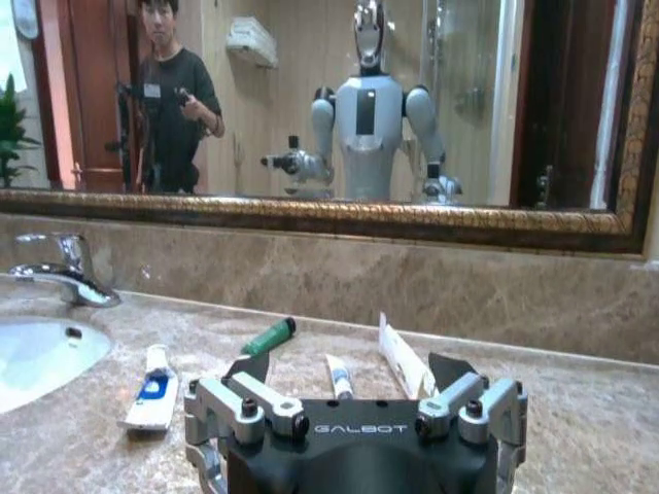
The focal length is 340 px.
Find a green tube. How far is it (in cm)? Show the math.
Position in the image: (282, 331)
Edges: (247, 354), (294, 323)
Apparent size = sqrt((294 - 247)**2 + (354 - 323)**2) = 56 px
Real size ~ 9.5 cm
Depth = focal length * real size / apparent size = 340 * 9.5 / 56 = 57.7 cm
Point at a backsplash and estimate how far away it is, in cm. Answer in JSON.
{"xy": [587, 306], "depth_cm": 51.9}
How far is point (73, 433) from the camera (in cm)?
38.5
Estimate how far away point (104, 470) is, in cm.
33.8
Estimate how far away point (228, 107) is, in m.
2.472
